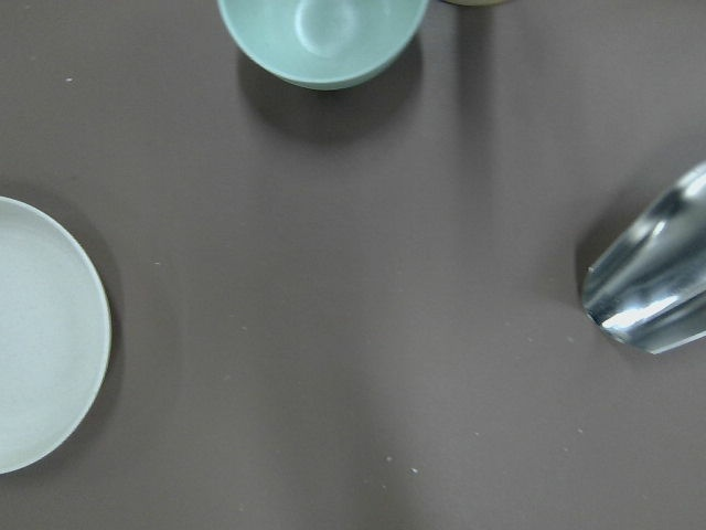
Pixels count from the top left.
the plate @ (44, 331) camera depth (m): 0.39
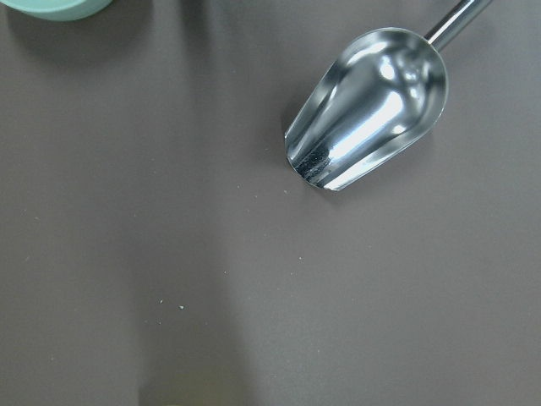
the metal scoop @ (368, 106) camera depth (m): 0.34
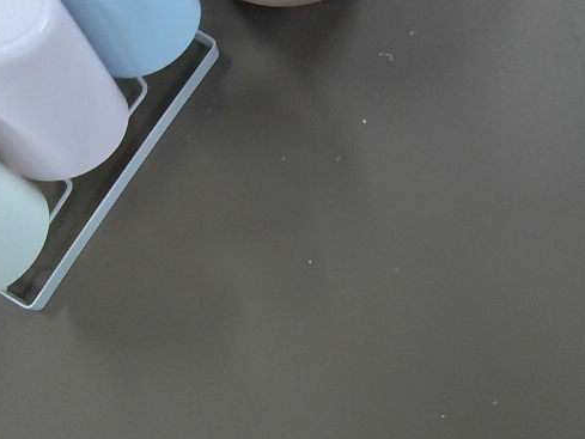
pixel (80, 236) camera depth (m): 0.38
